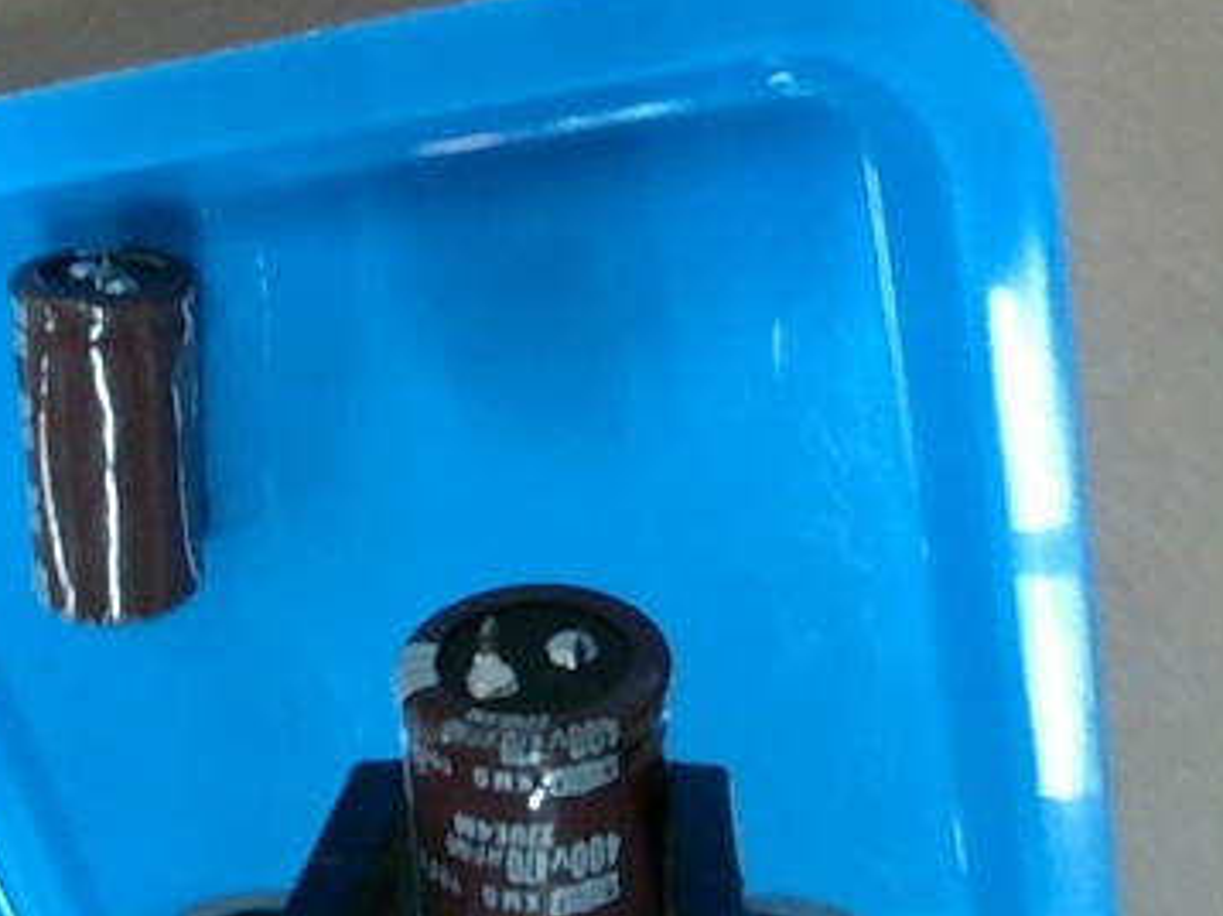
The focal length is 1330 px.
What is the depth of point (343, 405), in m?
0.239
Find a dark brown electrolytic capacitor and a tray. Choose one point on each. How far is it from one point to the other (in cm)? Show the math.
Dark brown electrolytic capacitor: pixel (107, 439), depth: about 21.9 cm
Tray: pixel (1023, 446), depth: about 19.4 cm
Difference in the image plane: about 14.4 cm
Depth difference = 21.9 - 19.4 = 2.5 cm
Total distance = sqrt(difference in the image plane^2 + depth difference^2) = sqrt(14.4^2 + 2.5^2) = 14.6 cm
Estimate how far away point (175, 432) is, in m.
0.226
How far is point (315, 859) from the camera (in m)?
0.136
